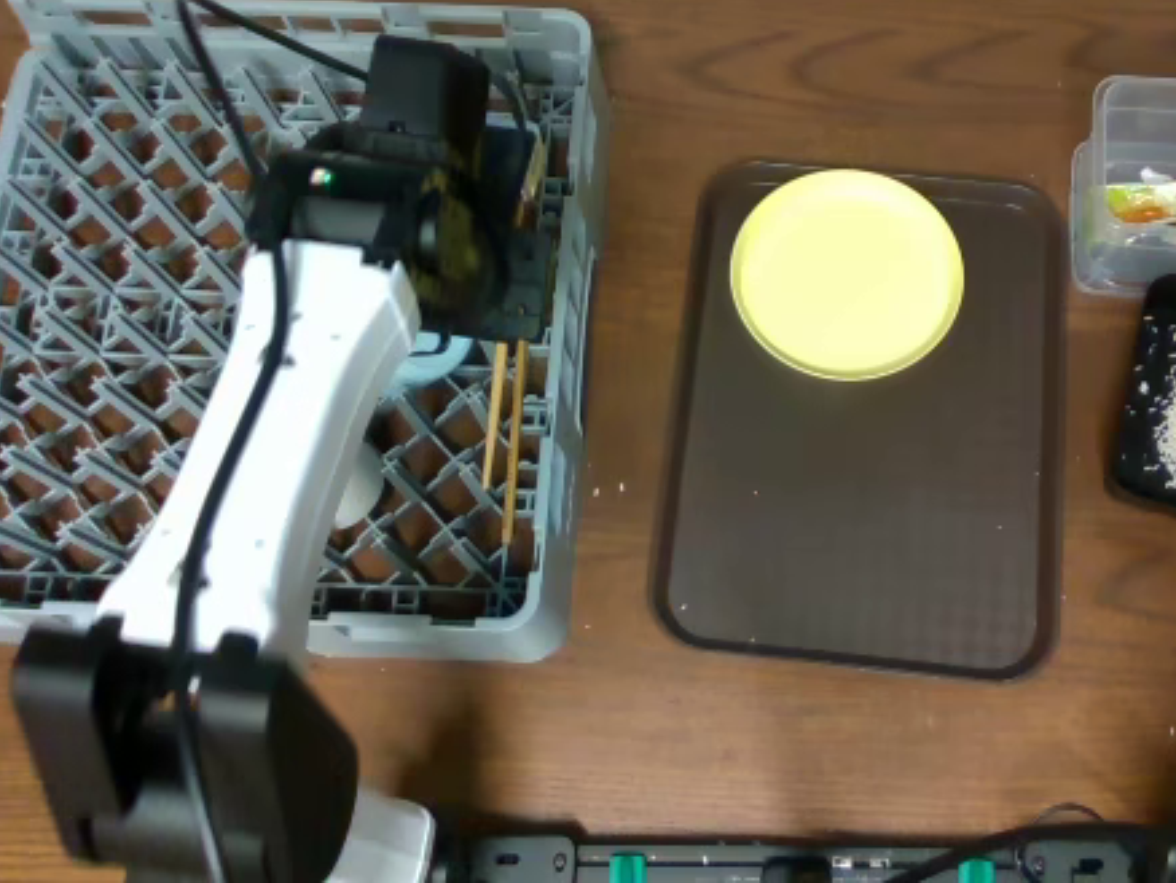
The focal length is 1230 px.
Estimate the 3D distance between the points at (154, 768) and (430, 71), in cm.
32.9
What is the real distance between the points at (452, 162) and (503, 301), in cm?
11.3
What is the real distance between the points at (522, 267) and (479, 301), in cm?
4.4
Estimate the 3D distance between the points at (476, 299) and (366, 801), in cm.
26.1
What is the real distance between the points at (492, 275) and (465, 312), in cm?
2.6
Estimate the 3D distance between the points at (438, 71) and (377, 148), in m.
0.047
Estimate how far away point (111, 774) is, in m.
0.452
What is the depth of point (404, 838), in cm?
65.5
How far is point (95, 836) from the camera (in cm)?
44.7
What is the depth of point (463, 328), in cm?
70.4
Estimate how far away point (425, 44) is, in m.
0.586
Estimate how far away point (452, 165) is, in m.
0.606
